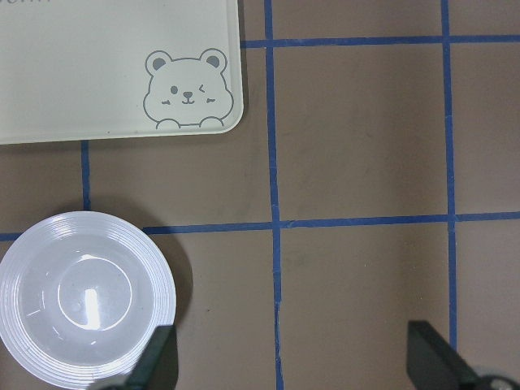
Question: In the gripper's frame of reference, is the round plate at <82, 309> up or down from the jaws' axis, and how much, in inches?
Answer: 5.0 inches down.

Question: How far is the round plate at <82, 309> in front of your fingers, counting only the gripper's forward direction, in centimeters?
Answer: Roughly 31.6 centimeters.

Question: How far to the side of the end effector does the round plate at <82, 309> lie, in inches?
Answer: 9.6 inches left.

